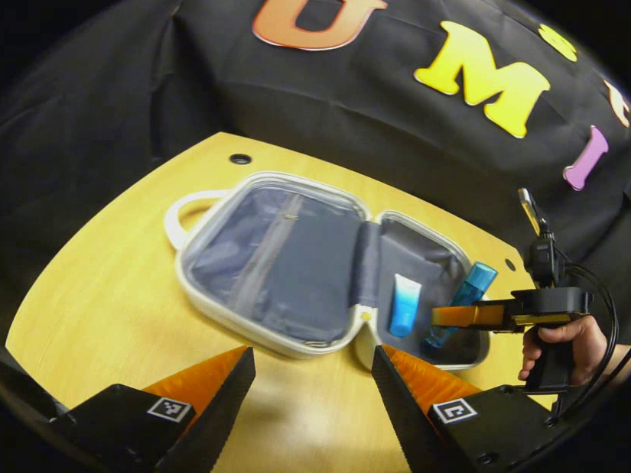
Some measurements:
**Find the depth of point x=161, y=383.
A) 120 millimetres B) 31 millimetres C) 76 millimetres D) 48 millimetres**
C

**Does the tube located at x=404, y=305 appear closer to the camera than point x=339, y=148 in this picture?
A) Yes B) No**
A

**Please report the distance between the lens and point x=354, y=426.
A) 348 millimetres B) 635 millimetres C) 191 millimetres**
C

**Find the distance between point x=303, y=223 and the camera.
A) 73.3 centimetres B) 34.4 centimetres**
B

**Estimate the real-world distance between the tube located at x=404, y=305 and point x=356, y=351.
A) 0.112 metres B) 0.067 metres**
A

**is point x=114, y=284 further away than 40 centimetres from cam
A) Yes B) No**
B

